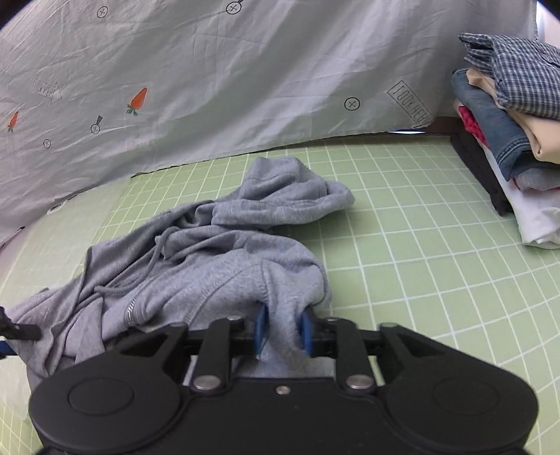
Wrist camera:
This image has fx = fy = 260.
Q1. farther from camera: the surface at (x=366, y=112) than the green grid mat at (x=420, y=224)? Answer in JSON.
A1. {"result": true}

